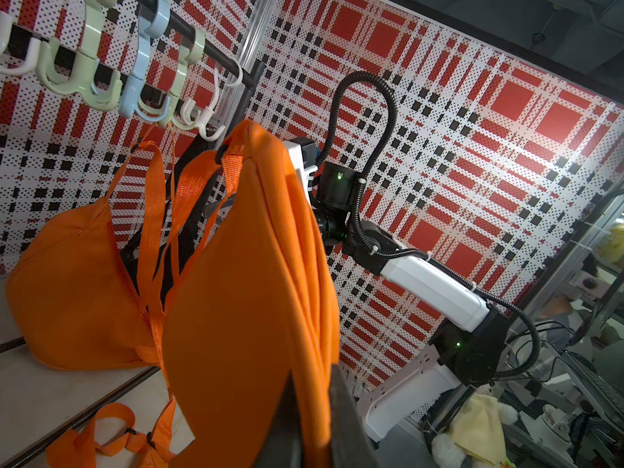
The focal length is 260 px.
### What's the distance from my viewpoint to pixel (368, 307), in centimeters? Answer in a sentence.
The estimated depth of pixel (368, 307) from the camera is 80.9 centimeters.

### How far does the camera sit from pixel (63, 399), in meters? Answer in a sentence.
The z-distance from the camera to pixel (63, 399) is 0.435 meters.

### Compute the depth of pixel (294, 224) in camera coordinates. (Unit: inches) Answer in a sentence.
Pixel (294, 224) lies at roughly 3.9 inches from the camera.

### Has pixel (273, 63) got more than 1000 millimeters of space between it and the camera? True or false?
false

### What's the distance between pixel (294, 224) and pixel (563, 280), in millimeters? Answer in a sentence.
Between pixel (294, 224) and pixel (563, 280), the distance is 819 millimeters.

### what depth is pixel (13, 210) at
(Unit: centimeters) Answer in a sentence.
Relative to the camera, pixel (13, 210) sits at a depth of 54.6 centimeters.

